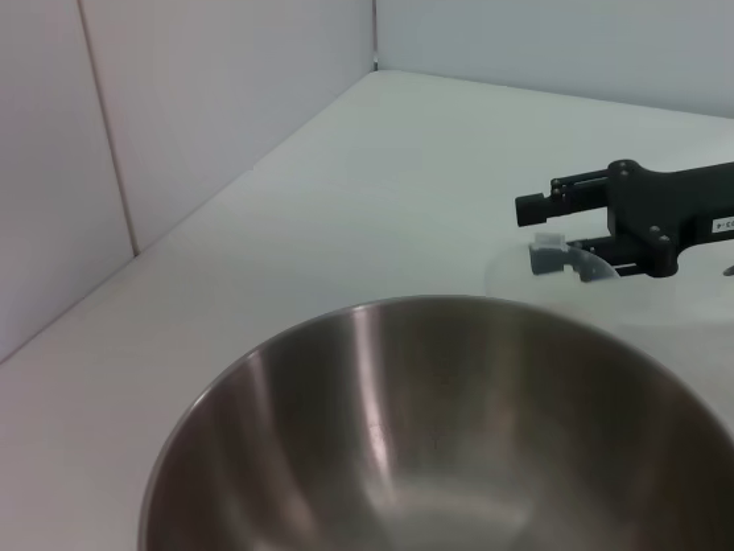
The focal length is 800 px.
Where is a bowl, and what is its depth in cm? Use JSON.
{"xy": [415, 424], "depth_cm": 39.0}
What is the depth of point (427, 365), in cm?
38.8
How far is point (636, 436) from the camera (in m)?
0.35
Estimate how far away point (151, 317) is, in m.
0.51
